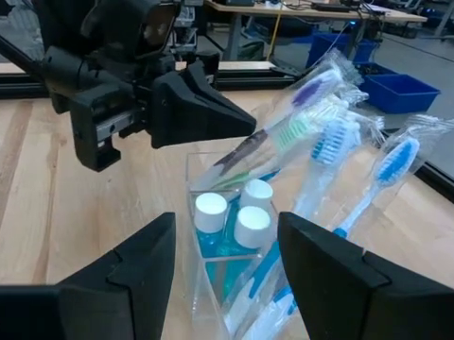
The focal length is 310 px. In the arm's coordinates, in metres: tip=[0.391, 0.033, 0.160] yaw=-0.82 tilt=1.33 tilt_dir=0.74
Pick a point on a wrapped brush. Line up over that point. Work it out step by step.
Wrapped brush: pixel (290, 127)
Going straight down, the gripper lands: below the picture
Error right in the picture ≈ 0.046 m
Error up in the picture ≈ 0.086 m
Picture right, in the arm's axes = (cos(yaw), sin(yaw)) = (cos(-0.82), sin(-0.82)) = (0.682, -0.731)
Picture up, in the arm's axes = (-sin(yaw), cos(yaw)) = (0.731, 0.682)
Move = error right × picture right + error up × picture up = 0.046 × (0.682, -0.731) + 0.086 × (0.731, 0.682) = (0.094, 0.025) m
Goal = tip + move = (0.391, 0.033) + (0.094, 0.025) = (0.485, 0.058) m
Length of the move = √(0.094² + 0.025²) = 0.097 m
Lined up before the move (within 0.02 m)? 0.097 ≥ 0.02, so no
